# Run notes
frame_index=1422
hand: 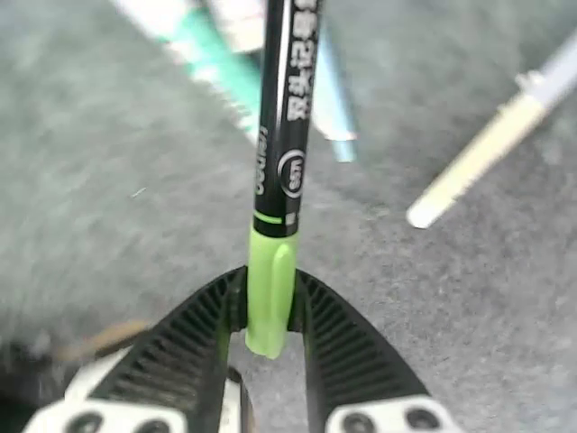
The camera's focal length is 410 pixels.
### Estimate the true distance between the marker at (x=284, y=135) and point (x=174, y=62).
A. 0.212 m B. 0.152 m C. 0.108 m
C

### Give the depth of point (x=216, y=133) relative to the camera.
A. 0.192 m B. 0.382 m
A

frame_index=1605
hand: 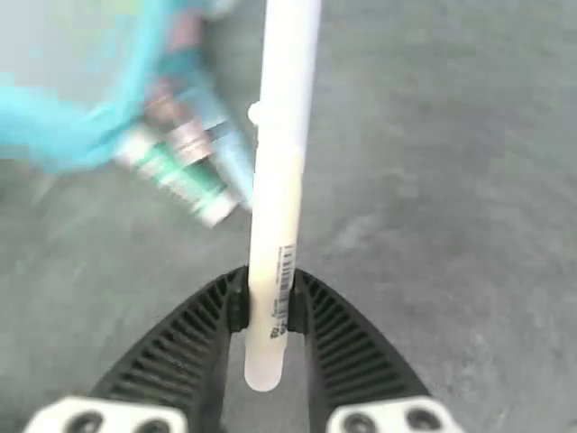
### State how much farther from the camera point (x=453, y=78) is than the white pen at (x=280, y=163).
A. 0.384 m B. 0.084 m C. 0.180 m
C

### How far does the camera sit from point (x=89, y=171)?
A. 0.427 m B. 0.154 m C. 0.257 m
C

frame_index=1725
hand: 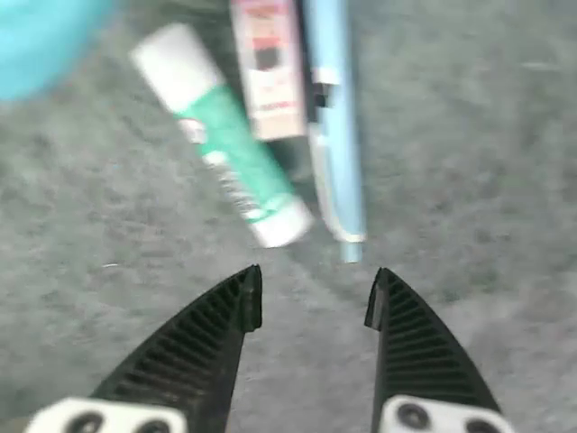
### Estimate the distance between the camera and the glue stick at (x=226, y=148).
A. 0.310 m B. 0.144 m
B

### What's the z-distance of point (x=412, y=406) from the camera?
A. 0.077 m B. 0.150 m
A

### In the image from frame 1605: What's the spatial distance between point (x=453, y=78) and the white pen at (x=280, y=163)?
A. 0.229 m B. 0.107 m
A

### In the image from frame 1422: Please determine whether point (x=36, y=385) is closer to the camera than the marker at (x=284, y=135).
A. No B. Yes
A

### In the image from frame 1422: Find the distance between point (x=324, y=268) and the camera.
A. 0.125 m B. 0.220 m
B

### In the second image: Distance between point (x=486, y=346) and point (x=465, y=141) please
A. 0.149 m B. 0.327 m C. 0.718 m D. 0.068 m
A

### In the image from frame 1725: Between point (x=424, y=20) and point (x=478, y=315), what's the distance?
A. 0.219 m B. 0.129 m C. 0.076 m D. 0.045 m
B

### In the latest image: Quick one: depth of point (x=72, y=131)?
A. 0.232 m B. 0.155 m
B

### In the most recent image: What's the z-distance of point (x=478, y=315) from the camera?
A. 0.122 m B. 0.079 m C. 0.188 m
C

